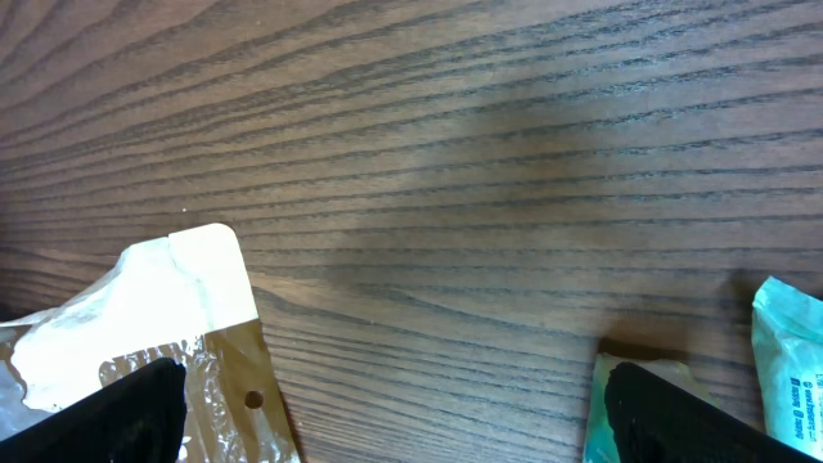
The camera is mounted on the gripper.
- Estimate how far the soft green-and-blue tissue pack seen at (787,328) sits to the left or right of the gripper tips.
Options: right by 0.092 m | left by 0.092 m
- right by 0.092 m
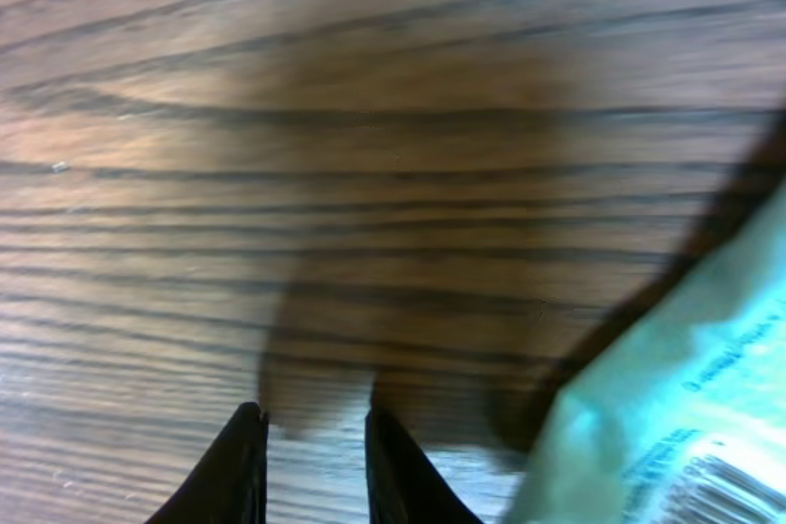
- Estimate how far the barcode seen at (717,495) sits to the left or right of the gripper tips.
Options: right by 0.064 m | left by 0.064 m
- right by 0.064 m
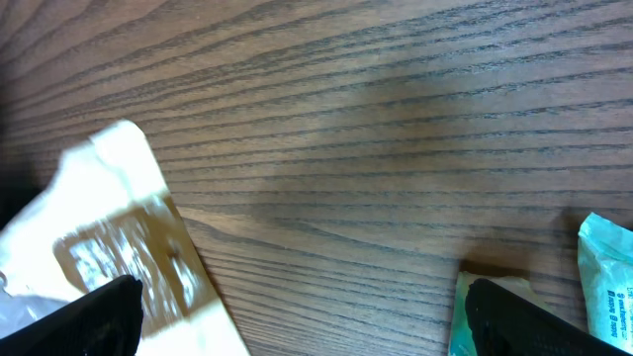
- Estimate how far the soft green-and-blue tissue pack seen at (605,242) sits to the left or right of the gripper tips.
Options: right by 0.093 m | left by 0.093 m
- right by 0.093 m
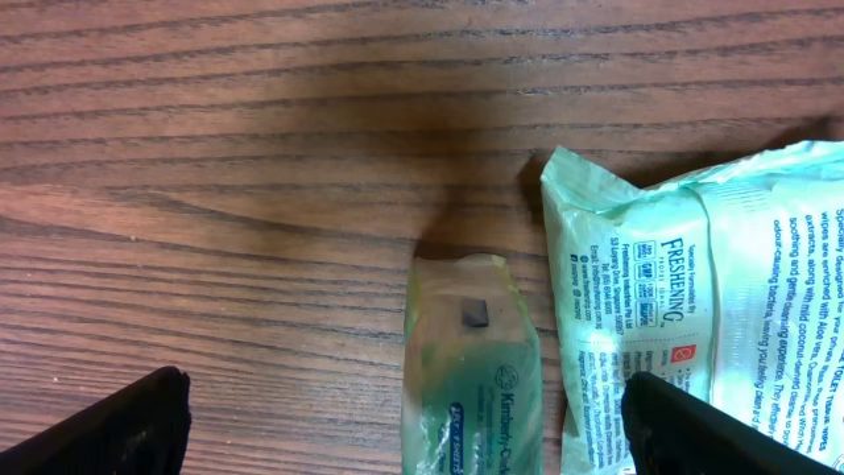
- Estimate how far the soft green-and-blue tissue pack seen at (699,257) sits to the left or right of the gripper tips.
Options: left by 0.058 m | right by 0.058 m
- right by 0.058 m
